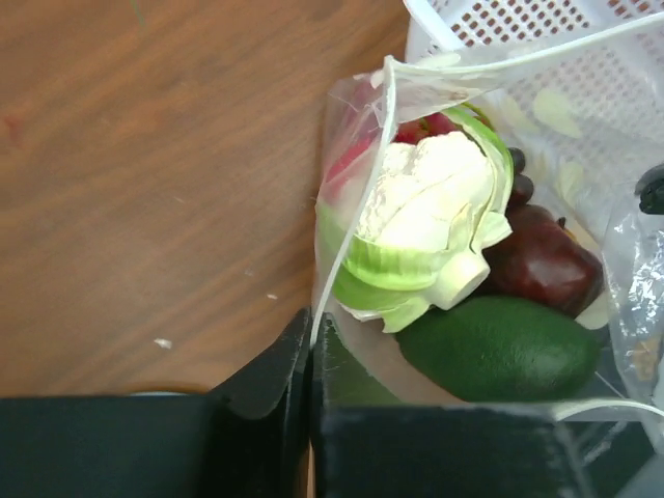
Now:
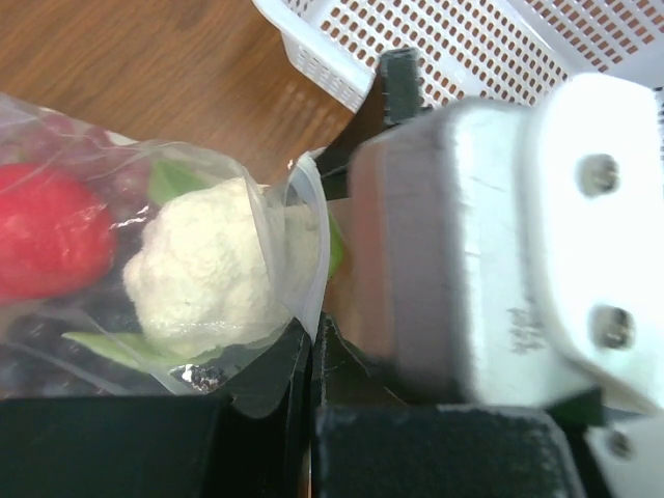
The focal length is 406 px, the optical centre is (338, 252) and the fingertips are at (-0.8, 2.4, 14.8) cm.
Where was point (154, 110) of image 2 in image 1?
[275, 87]
